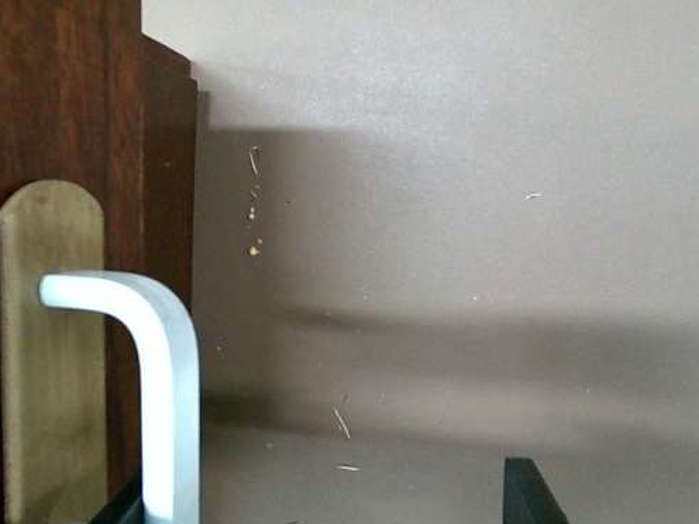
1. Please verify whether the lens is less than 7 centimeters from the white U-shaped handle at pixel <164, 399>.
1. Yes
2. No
2
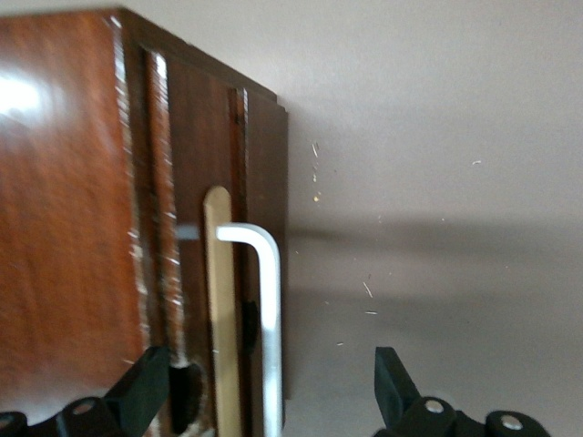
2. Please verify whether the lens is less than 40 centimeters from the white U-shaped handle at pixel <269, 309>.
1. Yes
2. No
1
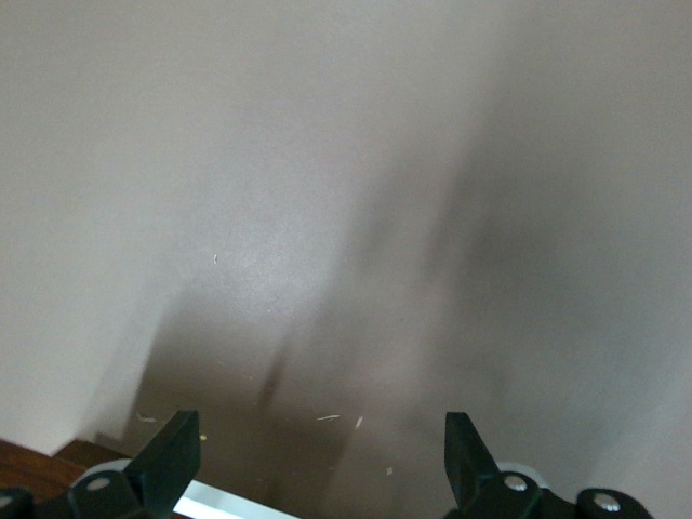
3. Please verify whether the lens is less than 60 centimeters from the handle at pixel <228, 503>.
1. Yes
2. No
1
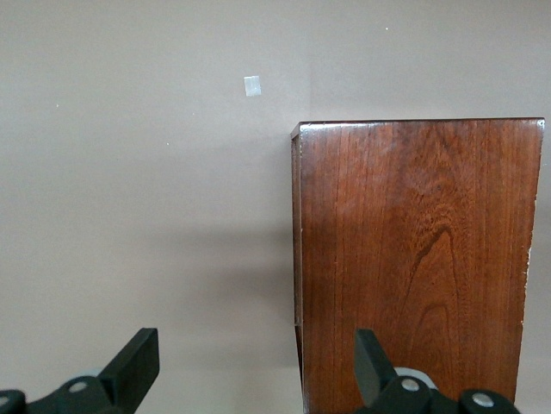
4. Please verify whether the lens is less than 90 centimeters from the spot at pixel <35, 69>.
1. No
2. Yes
2
